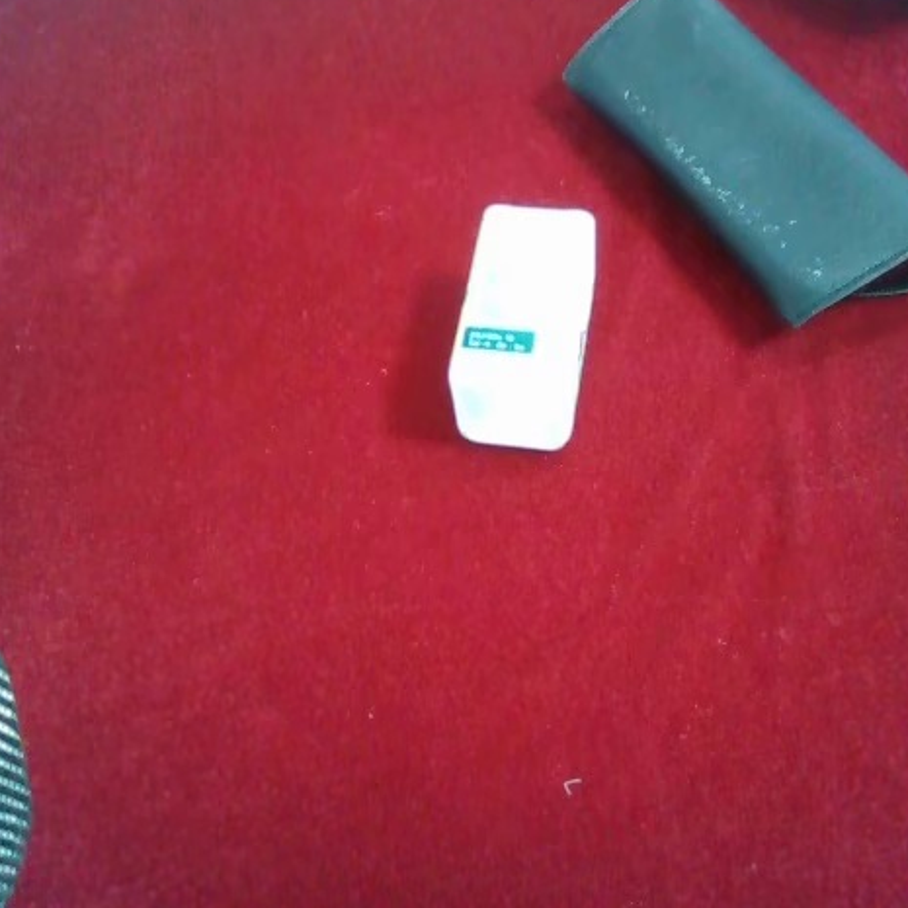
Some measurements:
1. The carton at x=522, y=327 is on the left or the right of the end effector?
right
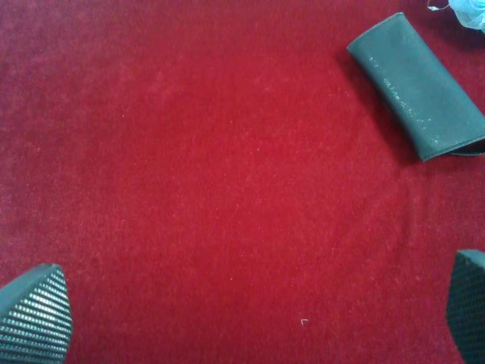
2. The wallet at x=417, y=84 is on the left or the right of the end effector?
right
